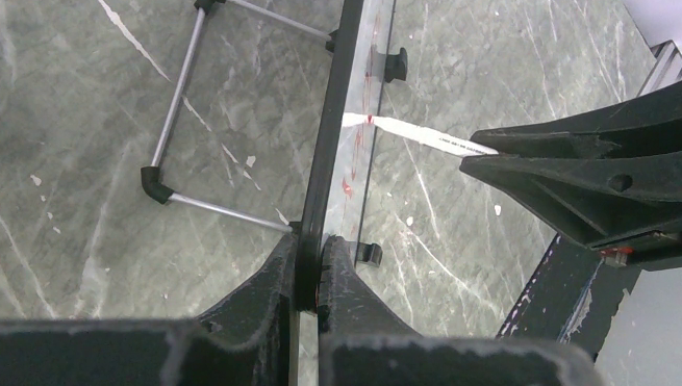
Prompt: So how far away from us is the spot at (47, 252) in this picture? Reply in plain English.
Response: The estimated depth of the spot at (47, 252) from the camera is 243 millimetres.

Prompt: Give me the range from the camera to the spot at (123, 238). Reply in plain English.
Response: The spot at (123, 238) sits 263 millimetres from the camera.

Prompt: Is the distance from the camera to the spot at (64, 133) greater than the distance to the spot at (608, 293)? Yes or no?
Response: No

